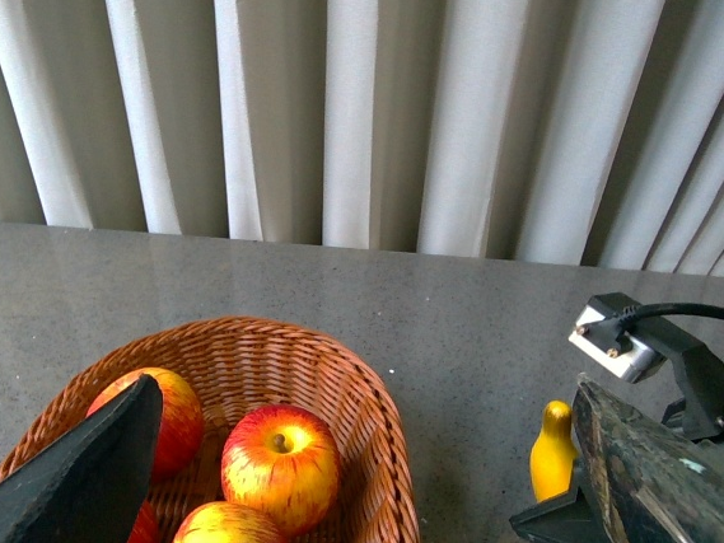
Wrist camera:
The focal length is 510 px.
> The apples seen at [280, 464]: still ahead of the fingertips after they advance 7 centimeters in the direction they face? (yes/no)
yes
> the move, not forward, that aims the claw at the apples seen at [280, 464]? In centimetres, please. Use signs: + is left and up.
(2.8, -15.5)
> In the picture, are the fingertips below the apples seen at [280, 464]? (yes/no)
no
